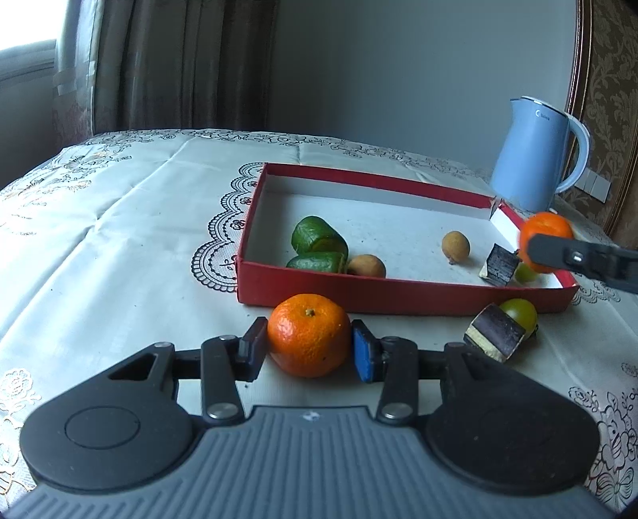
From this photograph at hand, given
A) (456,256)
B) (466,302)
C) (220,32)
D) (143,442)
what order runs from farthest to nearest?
(220,32) > (456,256) > (466,302) > (143,442)

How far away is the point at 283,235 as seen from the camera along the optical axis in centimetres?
26.0

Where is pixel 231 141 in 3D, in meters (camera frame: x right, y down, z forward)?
(-0.144, -0.202, 0.500)

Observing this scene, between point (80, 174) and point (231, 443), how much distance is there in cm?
45.4

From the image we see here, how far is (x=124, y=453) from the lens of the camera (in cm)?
4.0

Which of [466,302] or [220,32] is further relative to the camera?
[220,32]

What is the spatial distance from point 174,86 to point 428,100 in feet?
3.102

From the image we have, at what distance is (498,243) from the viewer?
0.317 meters

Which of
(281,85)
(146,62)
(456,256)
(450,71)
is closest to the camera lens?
(456,256)

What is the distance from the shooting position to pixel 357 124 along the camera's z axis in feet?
3.824

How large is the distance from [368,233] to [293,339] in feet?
0.581

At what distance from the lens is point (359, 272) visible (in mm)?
199

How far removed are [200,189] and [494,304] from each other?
1.036ft

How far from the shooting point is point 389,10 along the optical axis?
0.884 meters

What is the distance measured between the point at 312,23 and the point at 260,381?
1.343 meters

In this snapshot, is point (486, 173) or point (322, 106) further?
point (322, 106)

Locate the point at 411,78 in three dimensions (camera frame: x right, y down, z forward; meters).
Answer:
(0.410, -0.711, 1.007)

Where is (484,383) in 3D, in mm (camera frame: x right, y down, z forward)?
(46, 34, 63)

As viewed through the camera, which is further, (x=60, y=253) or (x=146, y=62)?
(x=146, y=62)

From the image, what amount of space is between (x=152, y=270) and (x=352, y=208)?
0.705 ft

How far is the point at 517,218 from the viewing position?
1.031ft

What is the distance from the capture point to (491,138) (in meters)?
1.004

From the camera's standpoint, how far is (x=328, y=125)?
120.0cm
